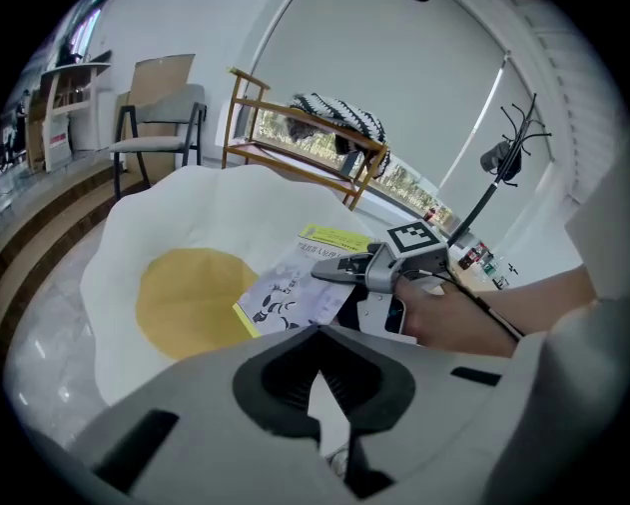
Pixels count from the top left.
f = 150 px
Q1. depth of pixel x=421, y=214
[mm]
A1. 1338 millimeters.

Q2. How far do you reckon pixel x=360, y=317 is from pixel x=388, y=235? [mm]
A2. 108 millimeters.

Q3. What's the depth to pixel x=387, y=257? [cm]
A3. 16.2 centimeters.

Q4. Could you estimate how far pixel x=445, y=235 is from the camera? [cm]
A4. 140.9 centimeters.

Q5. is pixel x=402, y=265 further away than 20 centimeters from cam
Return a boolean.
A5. False

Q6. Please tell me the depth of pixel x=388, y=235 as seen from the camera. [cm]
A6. 18.3 centimeters.

